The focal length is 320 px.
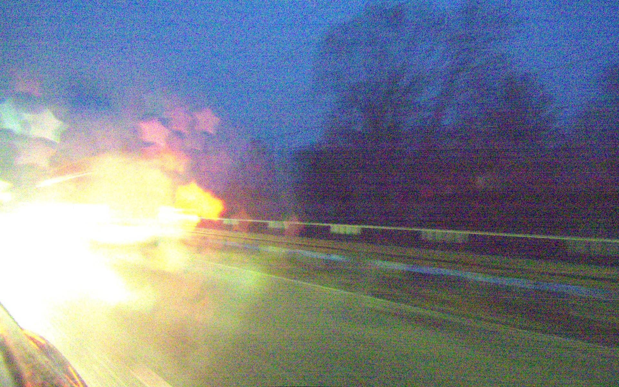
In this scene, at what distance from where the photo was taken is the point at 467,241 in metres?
23.5

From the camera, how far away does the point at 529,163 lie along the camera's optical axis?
2750 centimetres

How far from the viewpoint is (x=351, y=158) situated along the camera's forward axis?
3699 cm

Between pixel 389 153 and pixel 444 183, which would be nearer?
pixel 444 183

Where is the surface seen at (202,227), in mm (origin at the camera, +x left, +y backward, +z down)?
(2019, -6338, 673)

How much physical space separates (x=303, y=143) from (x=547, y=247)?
41.0 m

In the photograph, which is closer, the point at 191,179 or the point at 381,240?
the point at 191,179

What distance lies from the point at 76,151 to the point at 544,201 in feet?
80.1

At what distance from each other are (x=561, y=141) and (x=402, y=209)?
13553 millimetres

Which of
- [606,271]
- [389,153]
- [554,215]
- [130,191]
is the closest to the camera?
[130,191]

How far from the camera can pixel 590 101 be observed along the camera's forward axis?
21.3 m

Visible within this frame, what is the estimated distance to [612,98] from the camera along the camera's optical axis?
20.2 m

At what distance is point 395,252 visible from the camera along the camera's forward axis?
951 inches

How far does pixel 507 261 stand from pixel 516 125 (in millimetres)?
16483

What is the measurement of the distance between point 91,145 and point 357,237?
23.7m

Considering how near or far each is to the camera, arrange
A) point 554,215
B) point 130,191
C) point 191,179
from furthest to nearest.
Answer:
point 554,215 > point 191,179 > point 130,191

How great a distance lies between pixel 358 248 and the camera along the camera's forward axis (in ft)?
87.4

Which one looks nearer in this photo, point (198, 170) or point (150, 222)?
point (150, 222)

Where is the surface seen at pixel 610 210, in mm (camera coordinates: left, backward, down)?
(-19413, -20442, 1084)

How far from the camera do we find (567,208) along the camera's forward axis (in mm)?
23695

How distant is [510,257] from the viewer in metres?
20.9

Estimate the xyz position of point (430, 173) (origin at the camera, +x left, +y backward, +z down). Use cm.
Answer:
(-1086, -2782, -158)

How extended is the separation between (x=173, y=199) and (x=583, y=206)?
25.2 meters
